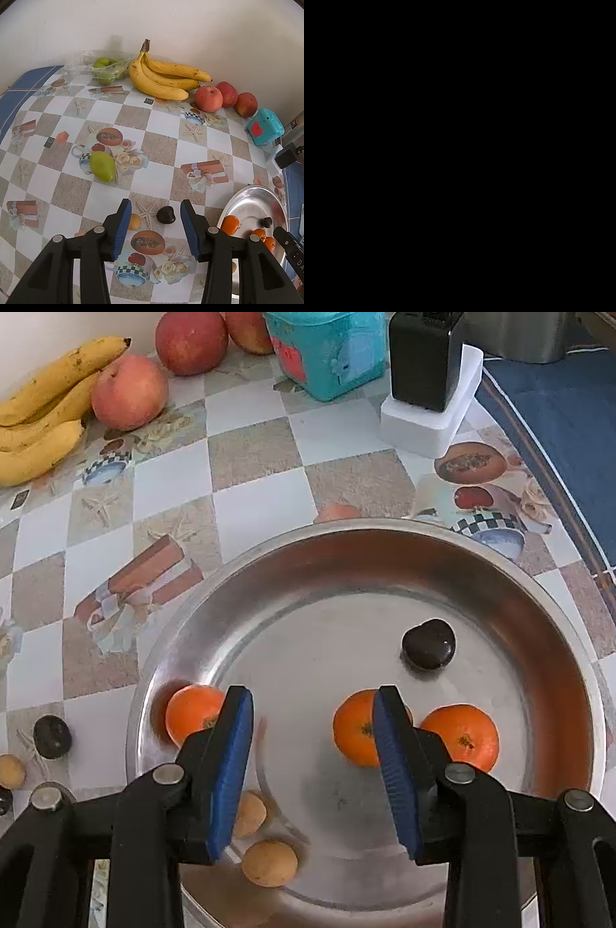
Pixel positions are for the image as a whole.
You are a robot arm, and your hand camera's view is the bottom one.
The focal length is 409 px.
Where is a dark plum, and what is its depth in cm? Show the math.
Position in the image: (428, 644)
Endpoints: (404, 659), (454, 634)
Size in the image = sqrt((454 - 404)^2 + (659 - 634)^2) = 56 px
Actual size ≈ 2.8 cm
Depth = focal length * actual size / size in the image = 409 * 2.8 / 56 = 20.4 cm
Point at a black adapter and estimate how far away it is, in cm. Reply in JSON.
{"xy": [424, 357], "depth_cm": 20.4}
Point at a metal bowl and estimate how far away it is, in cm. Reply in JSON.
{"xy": [530, 600], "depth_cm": 18.0}
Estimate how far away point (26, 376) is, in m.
0.352
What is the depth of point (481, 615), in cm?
20.4
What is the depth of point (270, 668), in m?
0.220
